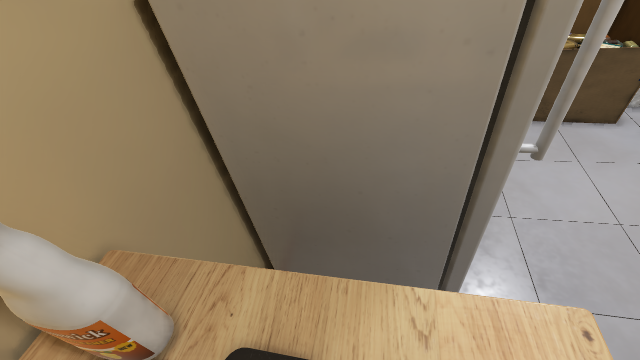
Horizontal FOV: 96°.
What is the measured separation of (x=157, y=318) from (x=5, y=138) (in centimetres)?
26.6

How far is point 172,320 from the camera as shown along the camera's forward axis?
0.325 metres

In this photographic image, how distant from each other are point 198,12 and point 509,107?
0.506 meters

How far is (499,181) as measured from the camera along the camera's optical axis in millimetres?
551

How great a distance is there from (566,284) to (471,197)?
800mm

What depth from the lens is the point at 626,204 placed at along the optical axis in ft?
4.099

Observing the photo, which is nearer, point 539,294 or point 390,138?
point 390,138

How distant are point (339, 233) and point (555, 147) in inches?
58.70

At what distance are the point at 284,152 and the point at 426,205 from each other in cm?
33.2

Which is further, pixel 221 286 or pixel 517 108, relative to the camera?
pixel 517 108

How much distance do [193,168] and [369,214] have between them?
41.7cm

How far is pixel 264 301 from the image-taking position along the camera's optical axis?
1.101 feet

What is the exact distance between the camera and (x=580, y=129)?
163.9cm

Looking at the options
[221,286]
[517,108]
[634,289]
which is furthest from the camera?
[634,289]

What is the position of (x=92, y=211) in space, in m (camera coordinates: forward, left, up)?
(0.420, 0.332, -0.046)

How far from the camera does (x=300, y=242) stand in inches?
33.28

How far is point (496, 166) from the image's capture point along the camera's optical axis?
20.82 inches

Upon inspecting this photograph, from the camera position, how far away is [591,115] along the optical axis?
5.375ft

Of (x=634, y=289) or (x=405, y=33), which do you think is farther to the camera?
(x=634, y=289)

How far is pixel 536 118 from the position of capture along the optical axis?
1733 millimetres

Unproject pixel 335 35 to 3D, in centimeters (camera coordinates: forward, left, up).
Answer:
(42.7, -2.3, 21.5)

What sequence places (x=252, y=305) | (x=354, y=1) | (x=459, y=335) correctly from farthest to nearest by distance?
(x=354, y=1), (x=252, y=305), (x=459, y=335)

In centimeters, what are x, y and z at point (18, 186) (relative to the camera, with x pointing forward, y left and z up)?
(33.5, 35.1, -0.8)
